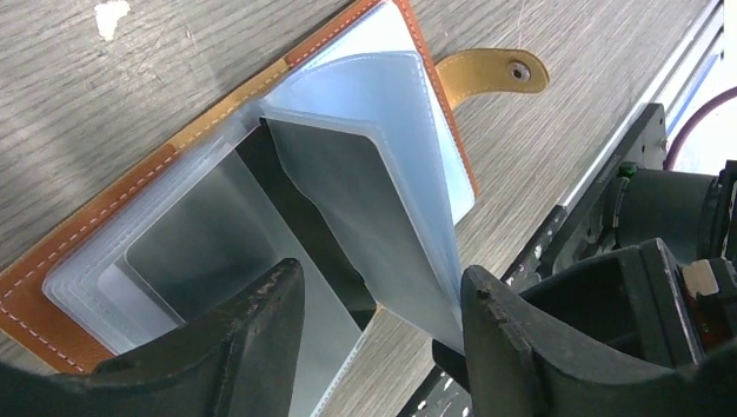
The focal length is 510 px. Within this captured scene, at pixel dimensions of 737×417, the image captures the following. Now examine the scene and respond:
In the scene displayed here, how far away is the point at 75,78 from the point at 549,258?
26.0cm

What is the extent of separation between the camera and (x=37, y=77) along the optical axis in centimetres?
11.8

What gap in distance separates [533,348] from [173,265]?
0.092 meters

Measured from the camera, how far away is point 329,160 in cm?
13.5

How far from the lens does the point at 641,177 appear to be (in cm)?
33.5

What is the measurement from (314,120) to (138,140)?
47 millimetres

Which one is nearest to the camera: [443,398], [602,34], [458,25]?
[458,25]

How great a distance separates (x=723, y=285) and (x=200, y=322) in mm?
119

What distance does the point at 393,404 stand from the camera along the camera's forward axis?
0.227 meters

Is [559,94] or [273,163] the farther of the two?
[559,94]

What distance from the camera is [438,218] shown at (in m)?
0.135

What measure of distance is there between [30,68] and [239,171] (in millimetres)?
53

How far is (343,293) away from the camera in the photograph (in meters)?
0.175

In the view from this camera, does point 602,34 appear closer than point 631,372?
No

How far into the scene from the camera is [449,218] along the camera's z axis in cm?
13.6

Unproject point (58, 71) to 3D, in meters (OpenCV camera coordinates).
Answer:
(-0.072, -0.032, 0.120)

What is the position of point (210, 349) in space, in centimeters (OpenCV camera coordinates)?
(-2.5, 2.2, 8.1)

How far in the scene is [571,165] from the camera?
0.316 meters

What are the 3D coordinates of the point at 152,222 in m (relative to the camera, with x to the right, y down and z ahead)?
(-0.053, 0.003, 0.126)

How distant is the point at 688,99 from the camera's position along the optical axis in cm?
46.4

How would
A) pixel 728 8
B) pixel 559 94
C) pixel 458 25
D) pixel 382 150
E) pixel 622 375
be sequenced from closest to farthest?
pixel 622 375
pixel 382 150
pixel 458 25
pixel 559 94
pixel 728 8

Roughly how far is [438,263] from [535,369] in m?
0.069

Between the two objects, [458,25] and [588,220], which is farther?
[588,220]
